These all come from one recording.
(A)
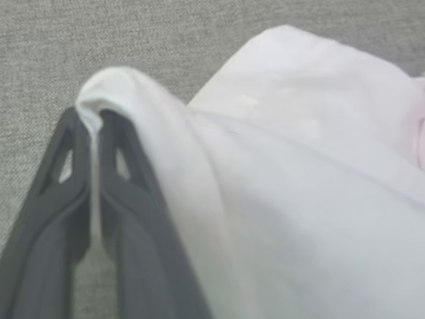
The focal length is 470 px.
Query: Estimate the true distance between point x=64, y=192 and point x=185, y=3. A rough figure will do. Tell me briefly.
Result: They're about 0.12m apart.
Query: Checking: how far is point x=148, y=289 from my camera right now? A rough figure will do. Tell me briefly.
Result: I'd estimate 0.07m.
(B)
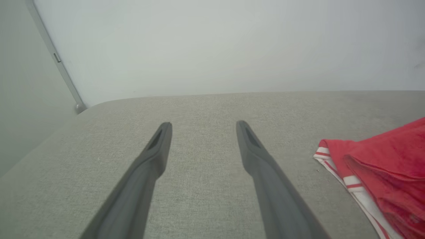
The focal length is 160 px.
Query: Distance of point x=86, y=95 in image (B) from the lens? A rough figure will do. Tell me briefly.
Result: The camera is 0.76m from point x=86, y=95 in image (B).
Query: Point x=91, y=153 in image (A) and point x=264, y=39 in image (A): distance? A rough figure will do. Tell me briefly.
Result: approx 0.10m
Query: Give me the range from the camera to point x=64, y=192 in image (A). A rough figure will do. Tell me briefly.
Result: About 0.08m.
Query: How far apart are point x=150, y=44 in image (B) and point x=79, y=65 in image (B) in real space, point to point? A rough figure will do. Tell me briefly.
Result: Straight line: 0.35m.
